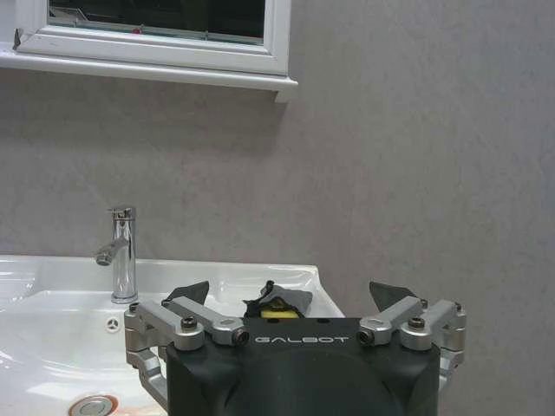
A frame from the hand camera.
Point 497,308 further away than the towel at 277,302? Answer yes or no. Yes
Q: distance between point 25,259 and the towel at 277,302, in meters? 0.533 m
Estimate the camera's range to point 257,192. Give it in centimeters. 74.9 cm
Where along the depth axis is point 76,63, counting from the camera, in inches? 22.9 in
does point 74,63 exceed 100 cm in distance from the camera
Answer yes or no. No
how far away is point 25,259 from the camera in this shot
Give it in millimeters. 689 mm
